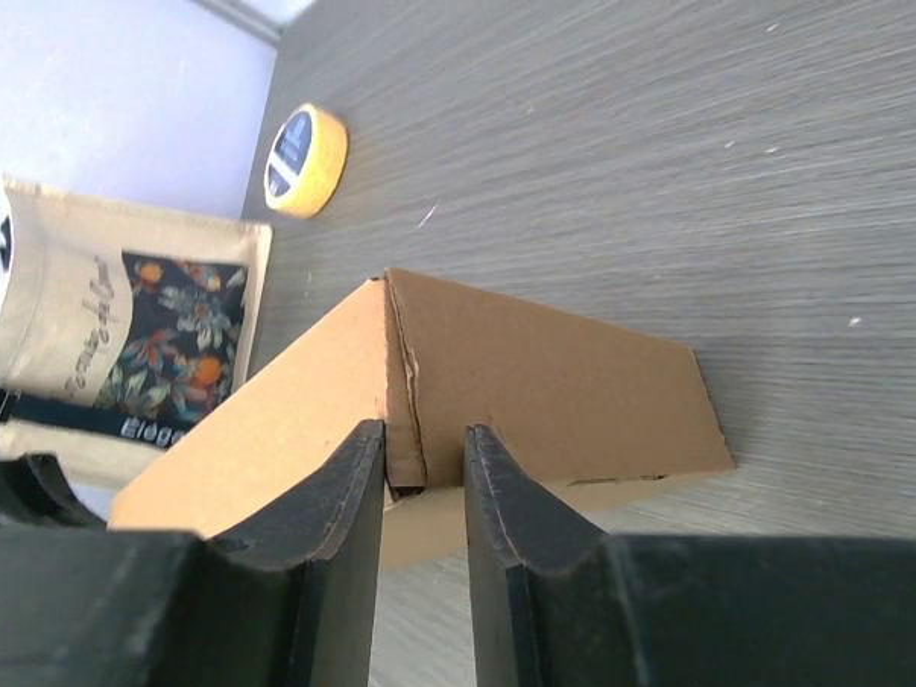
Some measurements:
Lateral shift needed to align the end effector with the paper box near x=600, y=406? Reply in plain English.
The lateral offset of the paper box from the gripper fingertips is 2.3 inches right.
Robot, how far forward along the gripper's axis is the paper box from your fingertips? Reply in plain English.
The forward offset of the paper box from the gripper's fingertips along the gripper's pointing direction is 1.3 inches.
